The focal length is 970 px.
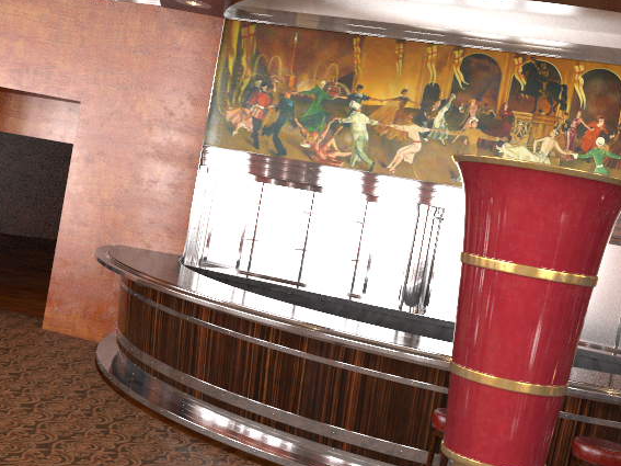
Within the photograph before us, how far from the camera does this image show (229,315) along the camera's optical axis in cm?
712

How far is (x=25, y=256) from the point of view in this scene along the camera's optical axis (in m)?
17.3

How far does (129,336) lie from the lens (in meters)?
8.40

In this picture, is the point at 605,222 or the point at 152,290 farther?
the point at 152,290

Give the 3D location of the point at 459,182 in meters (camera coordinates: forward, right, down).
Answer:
(9.29, 1.42, -0.48)

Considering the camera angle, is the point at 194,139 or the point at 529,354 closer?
the point at 529,354

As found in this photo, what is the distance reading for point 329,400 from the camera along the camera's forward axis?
6643mm

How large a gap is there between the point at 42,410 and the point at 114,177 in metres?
3.55

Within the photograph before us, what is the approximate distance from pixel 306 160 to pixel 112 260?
7.64 feet

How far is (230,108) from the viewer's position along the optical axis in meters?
10.0

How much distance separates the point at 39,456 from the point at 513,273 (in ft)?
15.7

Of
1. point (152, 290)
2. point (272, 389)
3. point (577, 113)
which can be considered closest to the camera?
point (272, 389)

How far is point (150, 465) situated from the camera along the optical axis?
6.26 m

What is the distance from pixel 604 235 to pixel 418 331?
728cm

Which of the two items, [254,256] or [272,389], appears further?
[254,256]

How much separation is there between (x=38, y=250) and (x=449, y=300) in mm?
11226

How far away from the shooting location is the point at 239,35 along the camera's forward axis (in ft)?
32.8

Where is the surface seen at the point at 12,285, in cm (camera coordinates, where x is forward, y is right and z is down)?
(1339, -413, 73)

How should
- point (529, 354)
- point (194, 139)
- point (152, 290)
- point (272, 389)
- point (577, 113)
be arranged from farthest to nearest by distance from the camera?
point (194, 139), point (577, 113), point (152, 290), point (272, 389), point (529, 354)

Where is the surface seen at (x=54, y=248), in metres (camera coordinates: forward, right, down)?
(19.54, -5.18, 0.31)

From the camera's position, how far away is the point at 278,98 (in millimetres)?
9861

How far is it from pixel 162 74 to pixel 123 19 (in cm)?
74

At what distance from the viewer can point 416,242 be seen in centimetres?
940
